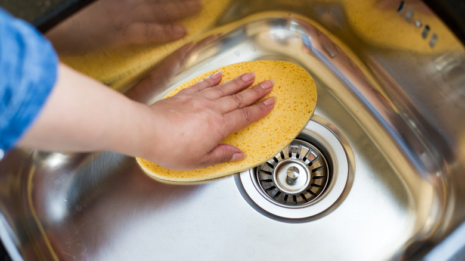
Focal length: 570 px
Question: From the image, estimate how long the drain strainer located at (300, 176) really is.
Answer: 0.110 metres

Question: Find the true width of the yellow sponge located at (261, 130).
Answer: 0.101 metres

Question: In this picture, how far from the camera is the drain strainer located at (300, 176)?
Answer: 0.559 metres

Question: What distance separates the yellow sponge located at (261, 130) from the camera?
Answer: 0.557 metres

